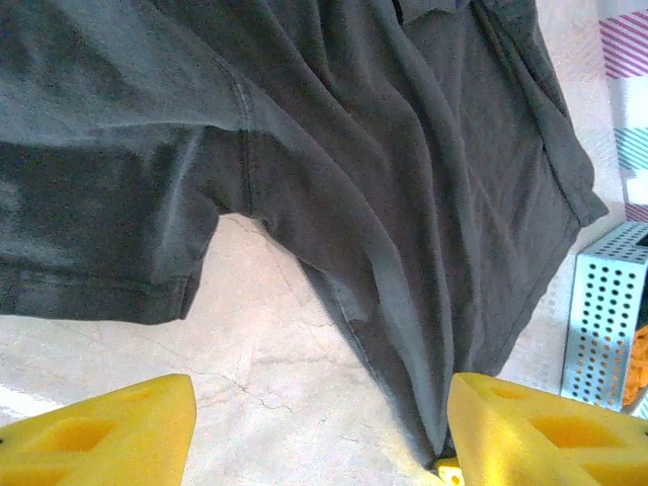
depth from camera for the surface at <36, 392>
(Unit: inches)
7.4 in, roughly.
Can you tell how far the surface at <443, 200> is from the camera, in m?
The surface at <443, 200> sits about 0.332 m away.
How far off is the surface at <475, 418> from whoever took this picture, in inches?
Around 3.1 in.
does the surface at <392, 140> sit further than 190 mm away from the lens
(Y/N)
Y
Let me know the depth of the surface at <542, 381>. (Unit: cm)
Somewhere near 59.6 cm.
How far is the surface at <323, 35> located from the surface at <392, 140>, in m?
~0.084 m
